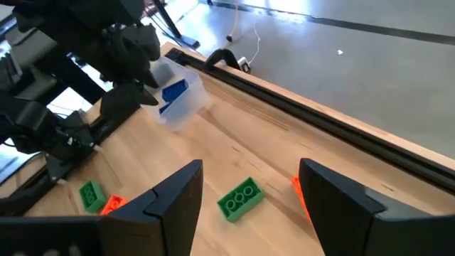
The green block near 244,198 sits 24.0 centimetres from the gripper's fingertips.
